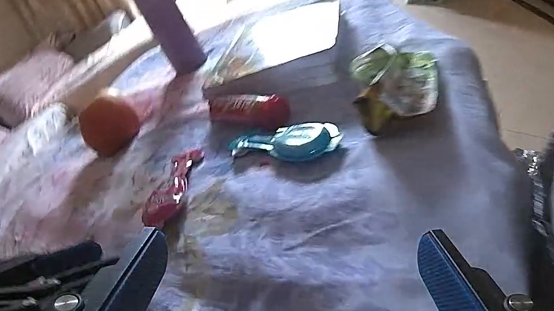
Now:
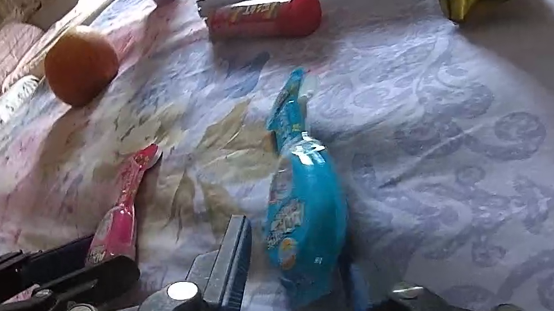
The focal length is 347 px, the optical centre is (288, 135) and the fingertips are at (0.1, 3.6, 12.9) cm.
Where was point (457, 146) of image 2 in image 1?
[335, 231]
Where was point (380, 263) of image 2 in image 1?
[270, 297]
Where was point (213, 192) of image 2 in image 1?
[190, 240]
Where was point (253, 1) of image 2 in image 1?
[240, 97]
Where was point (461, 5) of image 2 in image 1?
[375, 121]
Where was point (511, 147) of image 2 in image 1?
[370, 236]
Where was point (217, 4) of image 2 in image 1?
[215, 94]
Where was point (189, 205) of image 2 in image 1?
[174, 247]
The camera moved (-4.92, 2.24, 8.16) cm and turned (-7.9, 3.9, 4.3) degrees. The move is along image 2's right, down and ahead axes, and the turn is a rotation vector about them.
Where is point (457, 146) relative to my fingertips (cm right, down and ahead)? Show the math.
Match in image 1: (335, 231)
Lens distortion: too large to triangulate
Depth ≈ 12.5 cm
Right of the camera ≈ 6.7 cm
Down from the camera ≈ 0.5 cm
Offset = (right, down, depth) - fingertips = (6.7, 0.5, 12.5) - (0.1, 3.6, 12.9) = (6.6, -3.1, -0.4) cm
Between the fingers? no
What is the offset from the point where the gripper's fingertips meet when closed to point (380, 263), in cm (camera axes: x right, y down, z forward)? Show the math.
Match in image 1: (270, 297)
Lens distortion: large, but it mostly cancels out here
Corrected for the turn = (270, 297) rotated by (7.9, -3.9, -4.3) degrees = (258, 244)
Shift in x = 258 - 380 = -122 px
Pixels from centre = 258 - 288 = -30 px
Depth = (focal length · move right - pixels from centre · move ahead) / shift = (347 · (-4.92) - (-30) · 8.16) / (-122) = (-1707.24 - (-244.8)) / (-122) = -1462.44 / (-122) = 12.0 cm
Right of the camera ≈ 3.5 cm
Down from the camera ≈ 4.8 cm
Offset = (right, down, depth) - fingertips = (3.5, 4.8, 12.0) - (0.1, 3.6, 12.9) = (3.4, 1.2, -0.9) cm
Between the fingers? maybe
